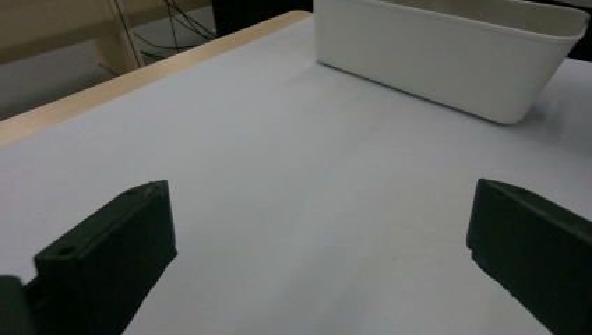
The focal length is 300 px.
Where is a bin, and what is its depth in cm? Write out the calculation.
Position in the image: (447, 63)
Opposite edges: (319, 62), (561, 62)
Span in pixels = 561 - 319 = 242 px
True span ≈ 25.7 cm
Distance = focal length * true span / span in pixels = 300 * 25.7 / 242 = 31.9 cm
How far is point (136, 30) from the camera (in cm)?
194.1
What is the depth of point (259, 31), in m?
0.557
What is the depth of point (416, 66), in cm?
33.8
